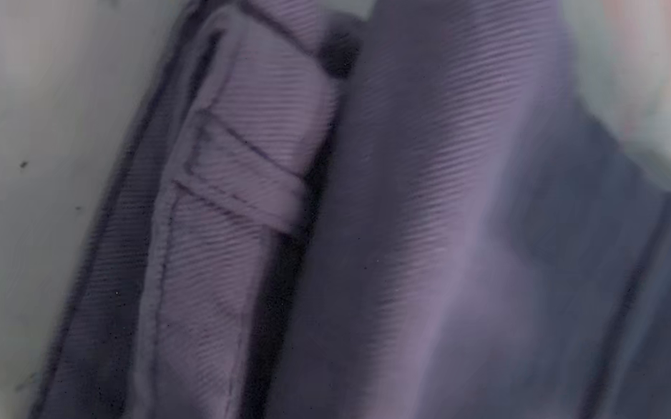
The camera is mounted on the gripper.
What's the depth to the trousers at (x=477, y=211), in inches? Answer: 4in
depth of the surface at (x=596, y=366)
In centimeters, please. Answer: 23cm
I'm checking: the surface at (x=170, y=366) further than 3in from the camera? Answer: Yes
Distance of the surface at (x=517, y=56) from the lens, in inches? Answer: 4in
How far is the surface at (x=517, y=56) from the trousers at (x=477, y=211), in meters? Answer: 0.03m
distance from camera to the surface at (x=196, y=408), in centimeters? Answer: 9cm
